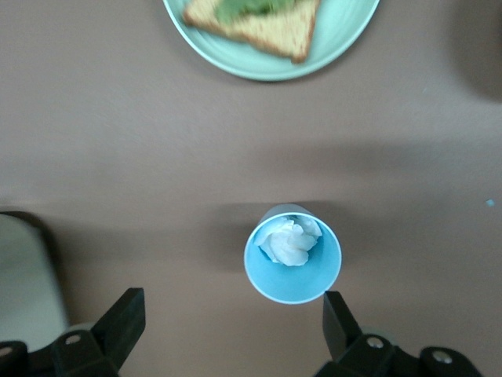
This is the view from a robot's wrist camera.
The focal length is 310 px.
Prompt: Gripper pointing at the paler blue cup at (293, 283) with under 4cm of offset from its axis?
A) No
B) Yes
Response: A

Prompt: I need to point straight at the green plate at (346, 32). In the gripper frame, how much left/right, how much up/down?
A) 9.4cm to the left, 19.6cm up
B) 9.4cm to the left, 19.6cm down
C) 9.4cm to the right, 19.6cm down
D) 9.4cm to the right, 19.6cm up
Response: D

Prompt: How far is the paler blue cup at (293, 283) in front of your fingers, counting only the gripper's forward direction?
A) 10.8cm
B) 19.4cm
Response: A

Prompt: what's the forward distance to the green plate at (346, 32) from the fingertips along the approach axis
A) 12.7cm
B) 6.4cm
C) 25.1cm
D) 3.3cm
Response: A

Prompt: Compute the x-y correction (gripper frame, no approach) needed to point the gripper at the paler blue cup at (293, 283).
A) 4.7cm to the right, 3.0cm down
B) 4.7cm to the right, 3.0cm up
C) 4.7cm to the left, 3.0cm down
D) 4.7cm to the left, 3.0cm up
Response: A

